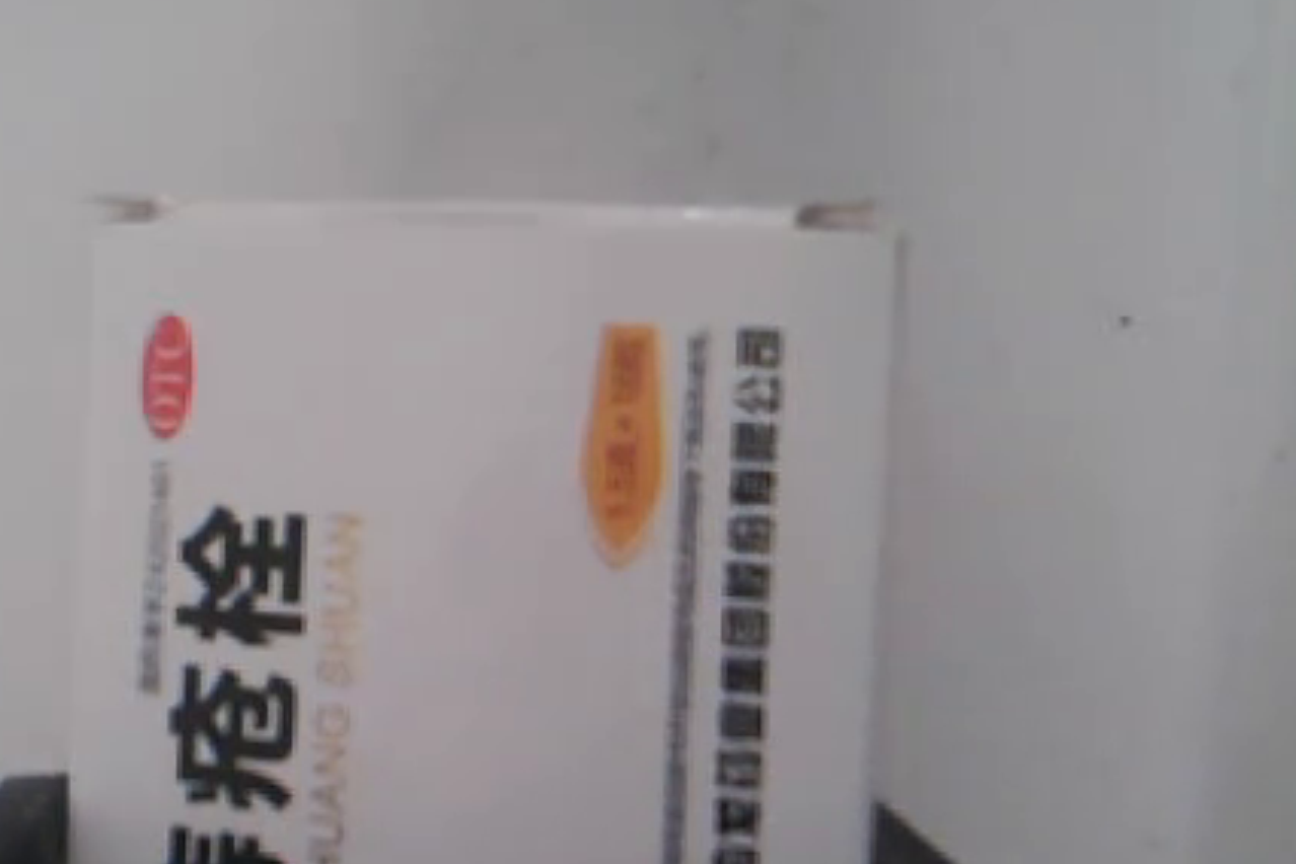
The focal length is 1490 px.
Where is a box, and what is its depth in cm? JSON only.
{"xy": [485, 506], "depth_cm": 10.7}
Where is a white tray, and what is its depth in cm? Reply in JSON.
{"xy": [1105, 56], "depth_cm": 16.4}
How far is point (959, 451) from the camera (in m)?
0.16
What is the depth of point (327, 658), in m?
0.11
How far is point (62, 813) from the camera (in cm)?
10.9
